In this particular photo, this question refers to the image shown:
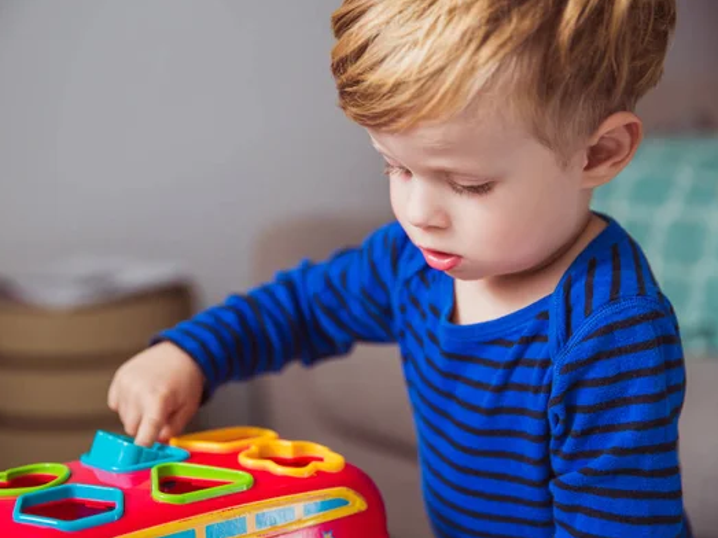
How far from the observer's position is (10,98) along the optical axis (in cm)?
196

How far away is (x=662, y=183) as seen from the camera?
1633 millimetres

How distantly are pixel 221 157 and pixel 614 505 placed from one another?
1.65m

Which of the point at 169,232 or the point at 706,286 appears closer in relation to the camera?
the point at 706,286

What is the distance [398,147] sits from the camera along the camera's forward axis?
63cm

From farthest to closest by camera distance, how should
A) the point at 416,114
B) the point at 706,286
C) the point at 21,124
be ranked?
the point at 21,124 > the point at 706,286 > the point at 416,114

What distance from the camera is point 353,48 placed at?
641 millimetres

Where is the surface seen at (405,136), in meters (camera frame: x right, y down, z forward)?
(0.03, -0.08, 0.62)

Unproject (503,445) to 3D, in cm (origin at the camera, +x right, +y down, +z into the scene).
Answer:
(11, 13, 74)

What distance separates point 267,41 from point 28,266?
27.3 inches

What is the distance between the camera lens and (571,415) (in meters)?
0.68

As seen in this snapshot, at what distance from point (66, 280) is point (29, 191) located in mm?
331

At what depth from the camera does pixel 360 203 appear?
7.60 feet

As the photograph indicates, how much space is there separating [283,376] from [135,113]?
77cm

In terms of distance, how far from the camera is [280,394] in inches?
64.4

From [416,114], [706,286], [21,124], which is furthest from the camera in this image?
[21,124]

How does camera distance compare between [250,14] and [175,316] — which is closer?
[175,316]

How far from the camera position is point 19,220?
202 cm

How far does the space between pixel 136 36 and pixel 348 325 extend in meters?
1.34

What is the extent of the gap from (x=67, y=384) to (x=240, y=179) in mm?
708

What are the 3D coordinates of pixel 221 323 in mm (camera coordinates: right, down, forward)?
(-119, 47, 866)

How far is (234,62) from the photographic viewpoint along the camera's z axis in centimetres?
215
